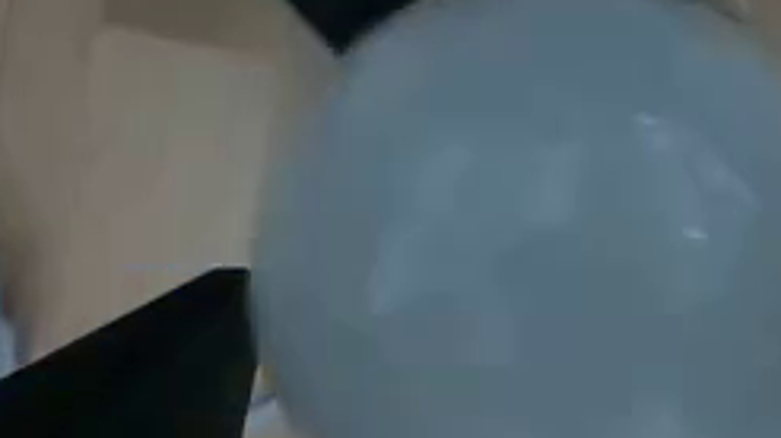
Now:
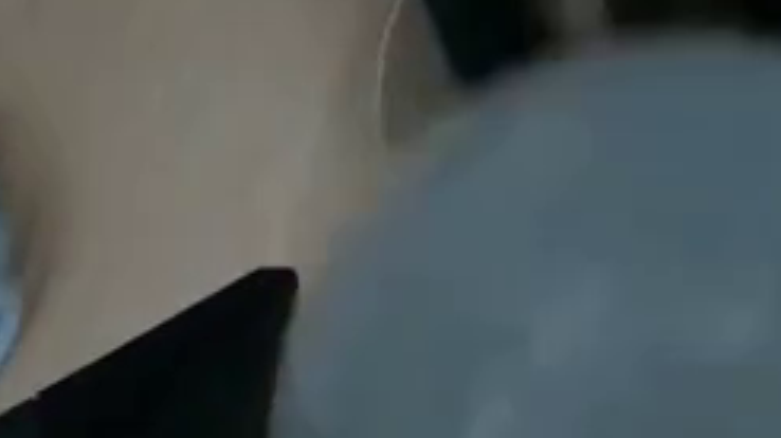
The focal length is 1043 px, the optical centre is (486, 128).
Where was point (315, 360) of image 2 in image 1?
moved
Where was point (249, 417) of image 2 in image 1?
on the gripper
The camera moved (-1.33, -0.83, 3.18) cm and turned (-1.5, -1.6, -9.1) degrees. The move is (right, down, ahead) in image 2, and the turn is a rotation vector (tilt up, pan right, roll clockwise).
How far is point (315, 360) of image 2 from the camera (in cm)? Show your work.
In image 1: it moved, so can't triangulate
Estimated depth ≈ 7.6 cm
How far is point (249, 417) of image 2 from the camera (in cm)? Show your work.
In image 1: it moves with the camera, so can't triangulate
Estimated depth ≈ 9.1 cm
